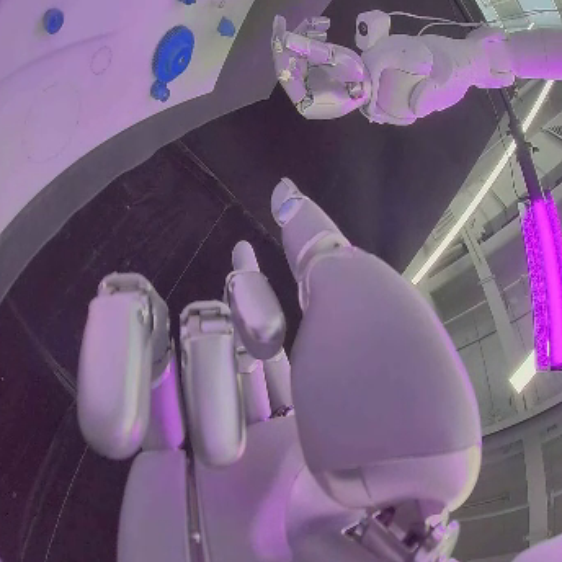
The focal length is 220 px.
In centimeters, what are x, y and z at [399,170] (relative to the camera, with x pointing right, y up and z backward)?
(59.3, 45.8, -96.1)

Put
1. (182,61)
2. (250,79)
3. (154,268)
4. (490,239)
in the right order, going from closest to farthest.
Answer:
(182,61)
(250,79)
(154,268)
(490,239)

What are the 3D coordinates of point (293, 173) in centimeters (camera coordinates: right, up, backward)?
(5.0, 38.7, -94.9)

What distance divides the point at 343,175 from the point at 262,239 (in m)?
0.46

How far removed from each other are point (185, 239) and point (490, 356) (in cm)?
301.1

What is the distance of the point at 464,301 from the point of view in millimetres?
2183

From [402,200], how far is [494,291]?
1639mm

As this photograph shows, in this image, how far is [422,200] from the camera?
3.378 ft

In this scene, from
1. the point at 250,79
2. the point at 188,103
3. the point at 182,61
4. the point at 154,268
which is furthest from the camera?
the point at 154,268

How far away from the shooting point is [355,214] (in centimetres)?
106.2

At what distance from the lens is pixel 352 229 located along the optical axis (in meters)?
1.10

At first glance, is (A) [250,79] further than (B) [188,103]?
Yes

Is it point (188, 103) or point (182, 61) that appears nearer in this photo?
point (182, 61)

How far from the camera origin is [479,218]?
89.39 inches

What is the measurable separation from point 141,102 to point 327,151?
85.0 centimetres

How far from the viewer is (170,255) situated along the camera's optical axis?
782 millimetres

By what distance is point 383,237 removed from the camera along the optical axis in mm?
1128

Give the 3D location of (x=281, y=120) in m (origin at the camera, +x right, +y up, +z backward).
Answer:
(-0.008, 0.542, -0.836)

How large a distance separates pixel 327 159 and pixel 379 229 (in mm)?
434

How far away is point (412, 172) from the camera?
961 millimetres

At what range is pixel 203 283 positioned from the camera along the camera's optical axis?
2.722 ft

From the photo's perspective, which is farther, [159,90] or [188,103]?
[188,103]

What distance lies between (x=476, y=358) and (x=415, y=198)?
2103mm
